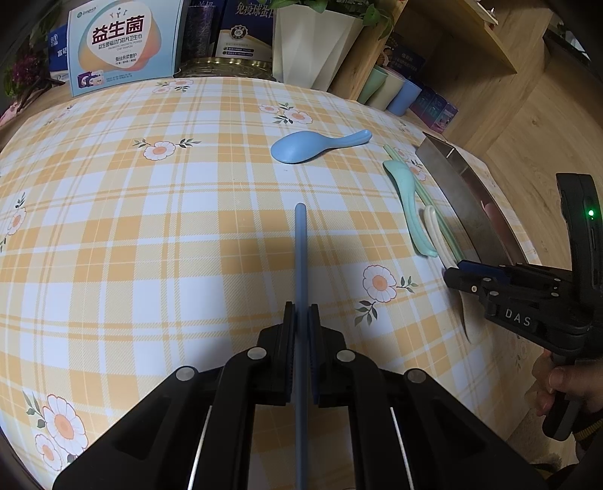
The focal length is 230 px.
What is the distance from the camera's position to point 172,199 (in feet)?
0.48

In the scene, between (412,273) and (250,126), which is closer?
(412,273)

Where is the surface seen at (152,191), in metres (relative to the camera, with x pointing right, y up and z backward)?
(-0.110, 0.044, -0.144)

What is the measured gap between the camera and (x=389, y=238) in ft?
0.62

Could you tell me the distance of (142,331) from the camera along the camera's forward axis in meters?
0.10

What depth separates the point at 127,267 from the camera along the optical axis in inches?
4.41

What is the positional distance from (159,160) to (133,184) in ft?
0.11

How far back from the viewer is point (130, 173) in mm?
145

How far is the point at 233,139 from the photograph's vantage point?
20.0 cm

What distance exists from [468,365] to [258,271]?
0.638 ft

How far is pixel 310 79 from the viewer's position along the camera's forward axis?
352 millimetres

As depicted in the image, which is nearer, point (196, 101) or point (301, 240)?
point (301, 240)

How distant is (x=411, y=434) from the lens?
0.155ft

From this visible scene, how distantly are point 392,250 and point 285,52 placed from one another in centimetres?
39.1

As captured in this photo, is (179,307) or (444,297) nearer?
(179,307)

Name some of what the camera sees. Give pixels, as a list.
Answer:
- white planter [313, 42]

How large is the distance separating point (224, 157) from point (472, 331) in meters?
0.28

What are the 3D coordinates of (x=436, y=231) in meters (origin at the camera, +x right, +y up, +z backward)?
(0.136, 0.019, -0.202)
